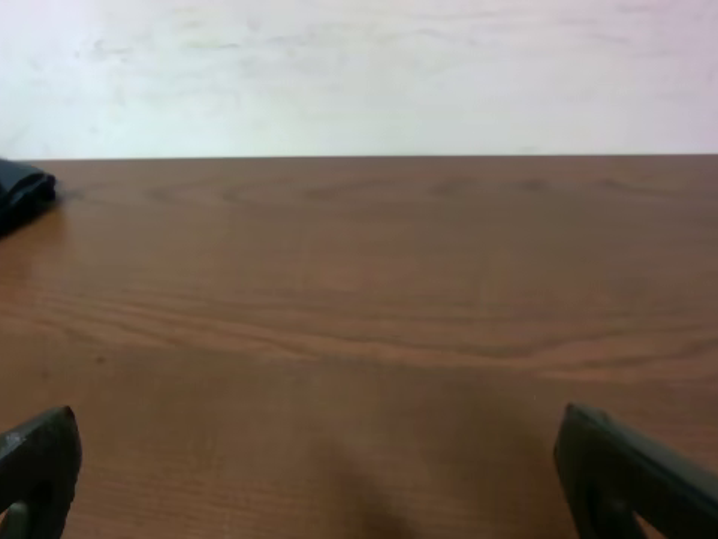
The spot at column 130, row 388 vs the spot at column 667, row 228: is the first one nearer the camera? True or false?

True

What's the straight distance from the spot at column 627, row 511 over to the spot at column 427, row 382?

23.5 centimeters

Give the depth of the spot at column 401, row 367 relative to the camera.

32.3 centimeters

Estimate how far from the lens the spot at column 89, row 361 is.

33.3 centimeters

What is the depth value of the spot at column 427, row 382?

31.2 centimeters

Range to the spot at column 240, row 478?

26.1 centimeters

